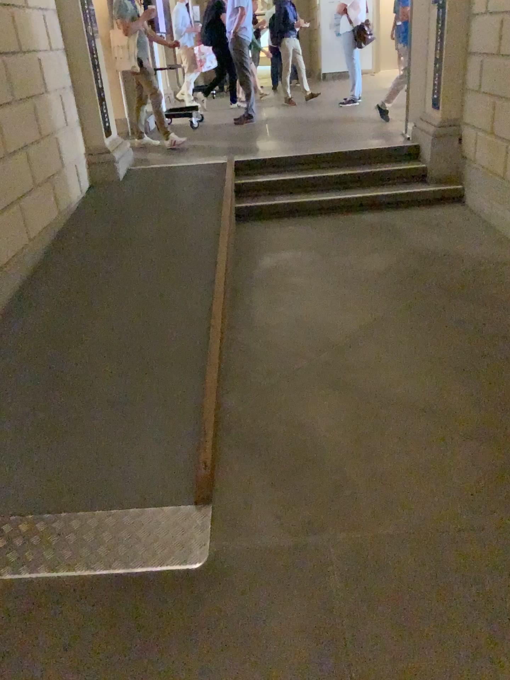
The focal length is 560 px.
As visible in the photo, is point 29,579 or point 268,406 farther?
point 268,406

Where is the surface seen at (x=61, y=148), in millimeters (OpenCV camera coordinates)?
(-1507, -1438, 4418)

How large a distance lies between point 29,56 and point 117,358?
243 cm

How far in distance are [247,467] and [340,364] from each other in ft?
2.82

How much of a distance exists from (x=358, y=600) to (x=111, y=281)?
252cm

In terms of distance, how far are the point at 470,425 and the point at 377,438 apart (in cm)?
39

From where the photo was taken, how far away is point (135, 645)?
5.14 ft

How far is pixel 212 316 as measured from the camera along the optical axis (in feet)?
10.2

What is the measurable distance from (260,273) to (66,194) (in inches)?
68.7

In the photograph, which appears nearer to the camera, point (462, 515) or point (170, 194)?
point (462, 515)

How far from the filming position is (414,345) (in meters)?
2.93

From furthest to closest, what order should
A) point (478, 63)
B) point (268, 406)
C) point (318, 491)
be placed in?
point (478, 63) → point (268, 406) → point (318, 491)

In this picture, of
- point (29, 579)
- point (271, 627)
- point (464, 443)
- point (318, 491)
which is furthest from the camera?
point (464, 443)

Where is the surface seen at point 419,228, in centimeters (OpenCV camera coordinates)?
(136, -85, 463)

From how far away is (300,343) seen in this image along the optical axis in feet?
10.0

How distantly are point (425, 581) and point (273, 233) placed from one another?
352 centimetres

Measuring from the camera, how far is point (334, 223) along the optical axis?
16.3 feet

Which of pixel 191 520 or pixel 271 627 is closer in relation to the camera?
pixel 271 627

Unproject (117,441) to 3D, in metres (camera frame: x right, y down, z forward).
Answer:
(-0.56, 0.45, 2.32)

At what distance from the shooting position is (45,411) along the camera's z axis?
2525mm

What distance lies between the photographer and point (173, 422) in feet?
7.85

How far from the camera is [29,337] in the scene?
3078 millimetres

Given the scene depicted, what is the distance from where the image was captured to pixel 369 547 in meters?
1.80
